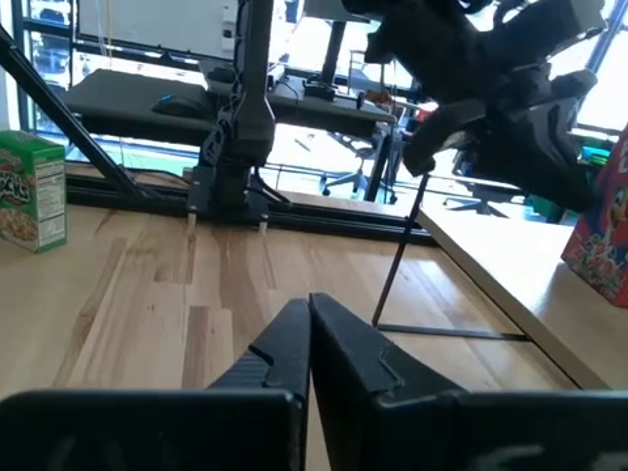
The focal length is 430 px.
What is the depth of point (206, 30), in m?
3.024
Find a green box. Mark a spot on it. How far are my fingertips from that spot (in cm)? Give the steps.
Where the fingertips would meet: pixel (311, 307), depth ≈ 10.9 cm
Green box: pixel (28, 190), depth ≈ 45.4 cm
Forward = object depth − fingertip depth = 45.4 − 10.9 = 34.5 cm
Right of the fingertips ≈ -27.0 cm
Down from the fingertips ≈ -6.7 cm
Distance = √(forward² + right² + down²) = √(34.5² + (-27.0)² + (-6.7)²) = 44.3 cm
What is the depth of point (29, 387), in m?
0.321
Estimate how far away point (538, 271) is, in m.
0.323
